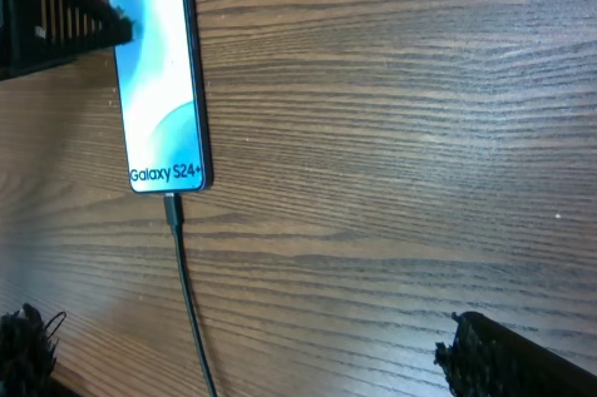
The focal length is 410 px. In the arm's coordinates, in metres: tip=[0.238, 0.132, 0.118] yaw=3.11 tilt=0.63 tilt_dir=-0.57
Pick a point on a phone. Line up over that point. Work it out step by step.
Phone: pixel (163, 102)
Spot straight below the gripper: (396, 225)
Gap right in the picture ≈ -0.151 m
Gap up in the picture ≈ 0.065 m
Picture right, in the arm's axes = (cos(yaw), sin(yaw)) = (cos(3.11), sin(3.11)) = (-1.000, 0.032)
Picture up, in the arm's axes = (-sin(yaw), cos(yaw)) = (-0.032, -1.000)
Move = gap right · picture right + gap up · picture up = -0.151 · (-1.000, 0.032) + 0.065 · (-0.032, -1.000) = (0.149, -0.070) m
Goal = tip + move = (0.238, 0.132) + (0.149, -0.070) = (0.387, 0.062) m
Distance to move = √(0.149² + (-0.070)²) = 0.165 m
Lined up already (within 0.02 m)? 0.165 ≥ 0.02, so no
